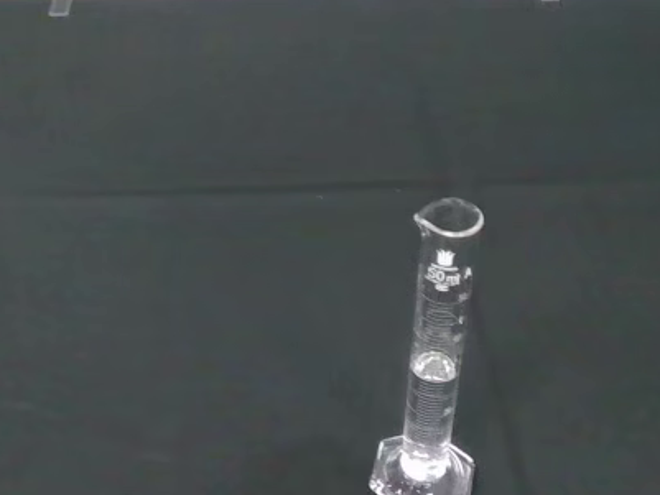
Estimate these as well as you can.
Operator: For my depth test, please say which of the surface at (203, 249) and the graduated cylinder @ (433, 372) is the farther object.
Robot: surface at (203, 249)
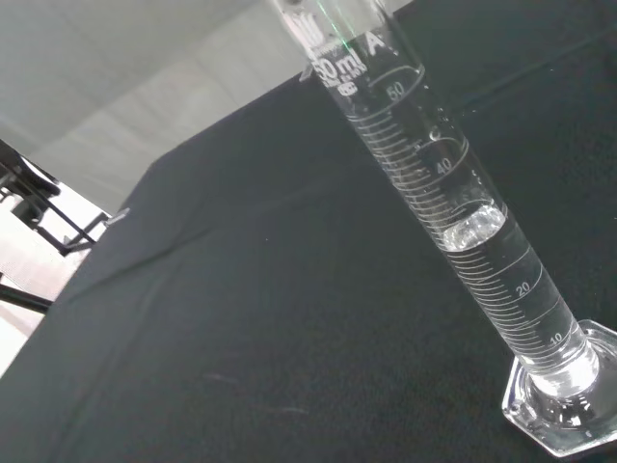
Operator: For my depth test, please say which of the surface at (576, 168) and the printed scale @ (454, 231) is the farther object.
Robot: surface at (576, 168)
